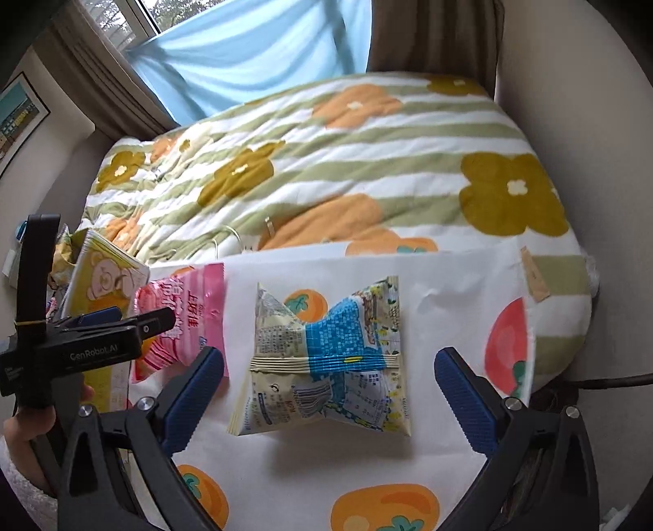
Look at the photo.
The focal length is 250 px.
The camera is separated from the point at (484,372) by 15.4 cm.
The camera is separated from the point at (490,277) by 17.6 cm.
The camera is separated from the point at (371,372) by 13.3 cm.
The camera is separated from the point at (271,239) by 51.2 cm.
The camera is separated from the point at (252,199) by 56.9 cm.
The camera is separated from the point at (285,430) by 17.9 cm.
